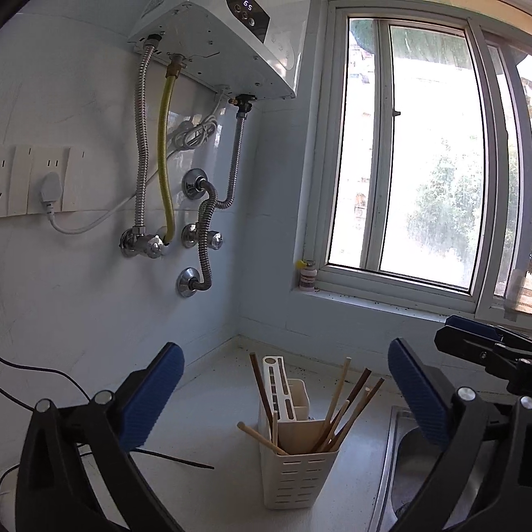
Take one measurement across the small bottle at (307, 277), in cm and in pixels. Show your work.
Physical span ≈ 8.4 cm
Edge pixels: (306, 260), (309, 291)
Span in pixels = √((309 − 306)² + (291 − 260)²) = 31 px
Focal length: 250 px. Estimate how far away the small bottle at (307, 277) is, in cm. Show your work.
Distance from the camera = focal length × physical span ÷ span in pixels = 250 × 8.4 ÷ 31 = 67.7 cm
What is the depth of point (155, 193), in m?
0.376
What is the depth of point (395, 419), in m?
0.465
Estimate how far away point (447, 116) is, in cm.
51.2
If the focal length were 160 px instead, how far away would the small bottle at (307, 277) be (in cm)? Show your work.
Distance from the camera = focal length × physical span ÷ span in pixels = 160 × 8.4 ÷ 31 = 43.4 cm
